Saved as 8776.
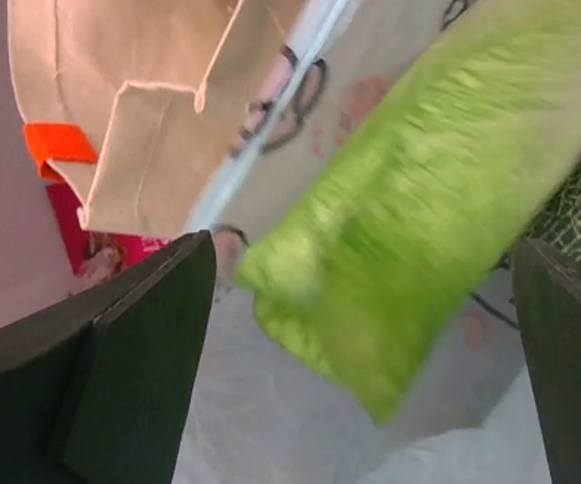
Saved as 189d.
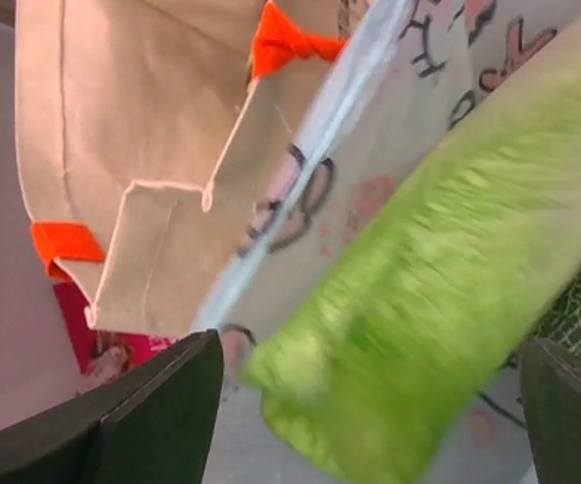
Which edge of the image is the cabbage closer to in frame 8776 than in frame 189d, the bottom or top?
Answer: top
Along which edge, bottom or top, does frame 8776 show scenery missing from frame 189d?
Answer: bottom
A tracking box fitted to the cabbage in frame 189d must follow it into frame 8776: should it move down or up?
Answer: up
